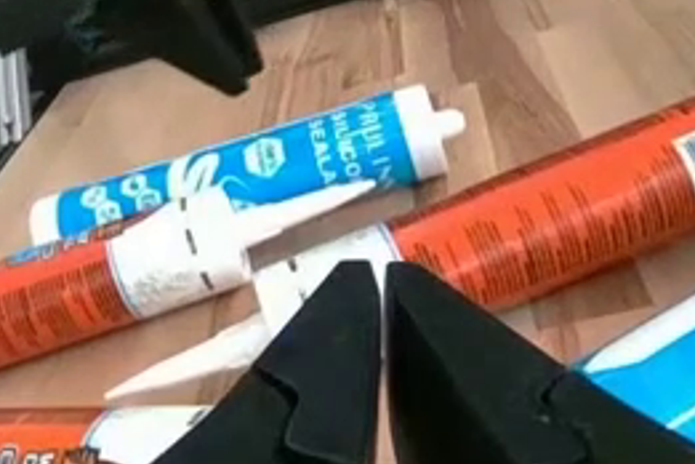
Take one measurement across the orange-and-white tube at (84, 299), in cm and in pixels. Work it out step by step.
Real size ≈ 4.6 cm
Edge pixels: (65, 243), (96, 334)
Size in the image = sqrt((96 - 65)^2 + (334 - 243)^2) = 96 px
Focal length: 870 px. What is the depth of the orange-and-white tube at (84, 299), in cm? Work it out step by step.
Distance from the camera = focal length * real size / size in the image = 870 * 4.6 / 96 = 41.7 cm
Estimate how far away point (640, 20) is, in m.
0.549
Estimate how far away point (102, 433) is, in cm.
29.0
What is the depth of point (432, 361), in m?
0.080
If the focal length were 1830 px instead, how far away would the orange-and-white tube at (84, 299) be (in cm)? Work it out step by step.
Distance from the camera = focal length * real size / size in the image = 1830 * 4.6 / 96 = 87.7 cm
